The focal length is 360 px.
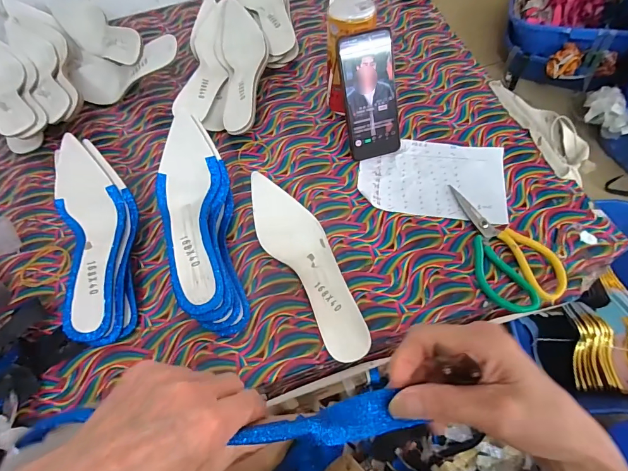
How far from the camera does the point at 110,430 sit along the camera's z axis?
0.176 meters

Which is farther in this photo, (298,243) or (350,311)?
(298,243)

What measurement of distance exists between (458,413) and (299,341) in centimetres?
23.7

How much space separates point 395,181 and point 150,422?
44.3 centimetres

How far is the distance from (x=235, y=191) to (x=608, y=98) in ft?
4.776

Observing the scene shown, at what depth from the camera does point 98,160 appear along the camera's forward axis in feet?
1.554

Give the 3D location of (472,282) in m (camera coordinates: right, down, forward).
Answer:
(0.201, 0.060, 0.455)

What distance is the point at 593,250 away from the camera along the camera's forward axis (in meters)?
0.475

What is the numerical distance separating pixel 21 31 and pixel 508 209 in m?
0.868

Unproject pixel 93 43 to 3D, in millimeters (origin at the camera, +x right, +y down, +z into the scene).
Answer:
(-399, -347, 656)

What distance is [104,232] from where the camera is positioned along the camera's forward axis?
0.462 metres

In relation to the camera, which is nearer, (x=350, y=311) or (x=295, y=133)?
(x=350, y=311)

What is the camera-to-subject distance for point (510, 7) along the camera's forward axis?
161.6 centimetres

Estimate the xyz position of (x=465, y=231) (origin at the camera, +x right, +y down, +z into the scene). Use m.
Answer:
(0.207, -0.005, 0.494)

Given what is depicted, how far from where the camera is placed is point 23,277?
0.469m

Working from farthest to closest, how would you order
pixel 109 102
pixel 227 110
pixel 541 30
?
1. pixel 541 30
2. pixel 109 102
3. pixel 227 110

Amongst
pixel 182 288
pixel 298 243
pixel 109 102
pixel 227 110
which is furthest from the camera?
pixel 109 102

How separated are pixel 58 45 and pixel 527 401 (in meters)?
0.830

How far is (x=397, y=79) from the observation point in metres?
0.635

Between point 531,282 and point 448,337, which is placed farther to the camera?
point 531,282

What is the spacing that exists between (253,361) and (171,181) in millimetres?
249

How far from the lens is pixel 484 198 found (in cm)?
51.5

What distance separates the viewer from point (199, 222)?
44.6cm
